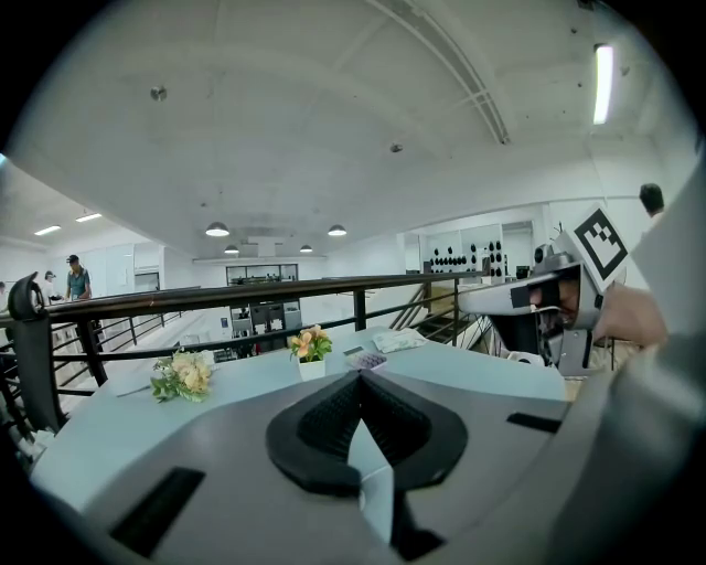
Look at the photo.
Estimate how far from the lens the surface at <376, 160> is.
A. 2.9 m B. 5.3 m C. 0.9 m D. 1.6 m
Answer: A
Estimate the distance between the camera and the surface at <320, 155>.
A. 2.7 m B. 1.2 m
Answer: A
is the surface at <500, 196> more distant from the lens than the surface at <300, 245>
A. Yes B. No
Answer: B
Camera distance of the surface at <309, 153>?
A. 1.5 m B. 2.6 m
Answer: B
